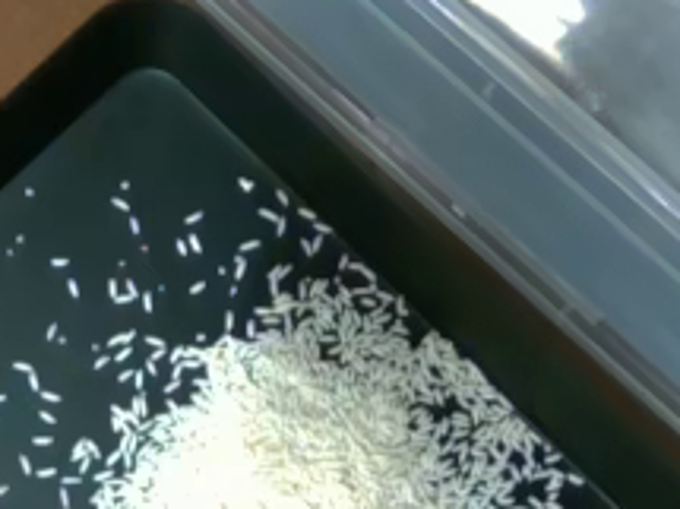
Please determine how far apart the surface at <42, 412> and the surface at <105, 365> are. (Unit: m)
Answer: 0.026 m
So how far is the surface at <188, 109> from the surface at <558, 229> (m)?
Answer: 0.130 m
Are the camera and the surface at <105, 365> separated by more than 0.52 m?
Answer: No
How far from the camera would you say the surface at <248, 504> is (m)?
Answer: 0.336 m
